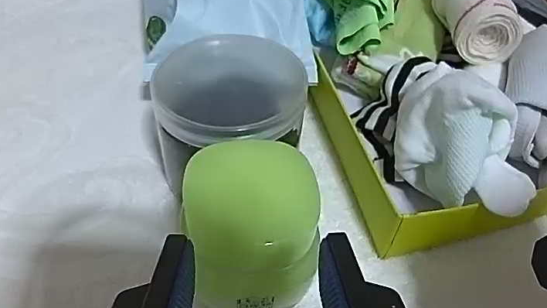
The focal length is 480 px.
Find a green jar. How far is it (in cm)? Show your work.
Location: (247, 193)
Endpoints: (185, 226), (317, 226)
Span in the image = 317 - 185 = 132 px
Real span ≈ 4.4 cm
Distance = focal length × real span / span in the image = 480 × 4.4 / 132 = 16.0 cm
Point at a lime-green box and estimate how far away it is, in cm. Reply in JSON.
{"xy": [398, 232], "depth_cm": 19.1}
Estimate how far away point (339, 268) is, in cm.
10.1
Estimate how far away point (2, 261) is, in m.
0.196
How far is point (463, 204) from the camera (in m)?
0.193
